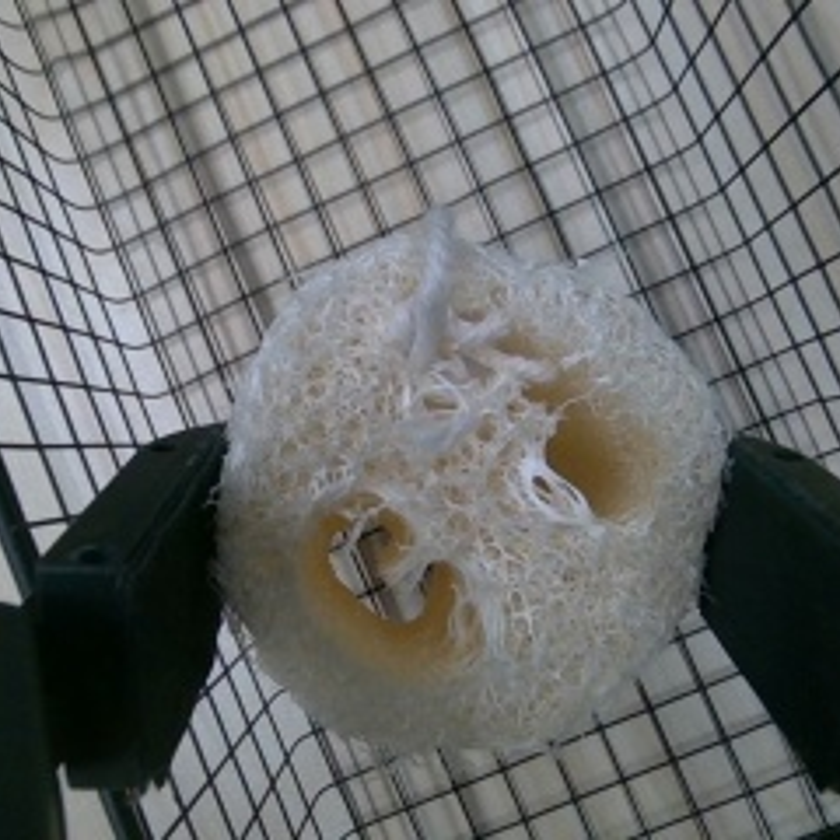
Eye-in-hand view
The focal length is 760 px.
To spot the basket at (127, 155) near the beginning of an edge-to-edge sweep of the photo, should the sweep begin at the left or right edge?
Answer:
Left.
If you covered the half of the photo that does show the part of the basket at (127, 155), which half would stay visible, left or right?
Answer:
Right.
